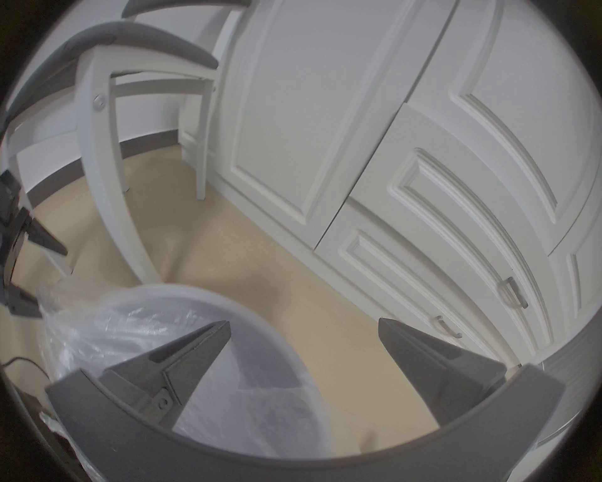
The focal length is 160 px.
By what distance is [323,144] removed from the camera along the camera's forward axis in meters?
0.280

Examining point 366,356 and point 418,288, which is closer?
point 418,288

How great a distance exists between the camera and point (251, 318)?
12.2 cm

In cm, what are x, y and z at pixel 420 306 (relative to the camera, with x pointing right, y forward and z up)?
(28.5, 31.7, -15.4)

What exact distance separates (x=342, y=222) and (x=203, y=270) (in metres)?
0.351

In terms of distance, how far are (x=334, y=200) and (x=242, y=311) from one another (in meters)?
0.274

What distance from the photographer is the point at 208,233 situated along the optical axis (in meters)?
0.443

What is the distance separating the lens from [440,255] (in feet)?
0.776

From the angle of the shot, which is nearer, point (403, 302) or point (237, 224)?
point (403, 302)

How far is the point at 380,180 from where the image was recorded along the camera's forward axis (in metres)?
0.246

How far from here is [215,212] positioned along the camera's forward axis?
50.6cm

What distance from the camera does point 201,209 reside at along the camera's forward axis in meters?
0.490

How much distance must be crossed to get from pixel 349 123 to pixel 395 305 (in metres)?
0.409

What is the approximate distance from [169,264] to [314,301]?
15.21 inches

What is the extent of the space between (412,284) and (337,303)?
0.686 ft

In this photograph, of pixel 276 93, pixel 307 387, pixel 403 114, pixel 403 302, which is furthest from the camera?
pixel 403 302

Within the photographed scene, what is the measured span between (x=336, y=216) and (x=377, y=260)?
0.131 m

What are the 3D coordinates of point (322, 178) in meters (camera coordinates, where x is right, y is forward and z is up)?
(0.044, 0.317, 0.129)

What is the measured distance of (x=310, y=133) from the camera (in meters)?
0.283

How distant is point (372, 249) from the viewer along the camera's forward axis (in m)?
0.329

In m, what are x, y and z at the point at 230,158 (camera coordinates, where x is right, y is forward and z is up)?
(-0.214, 0.437, 0.251)

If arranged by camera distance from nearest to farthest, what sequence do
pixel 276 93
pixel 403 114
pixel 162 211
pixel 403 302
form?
pixel 403 114
pixel 276 93
pixel 403 302
pixel 162 211

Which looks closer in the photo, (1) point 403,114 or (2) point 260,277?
(1) point 403,114
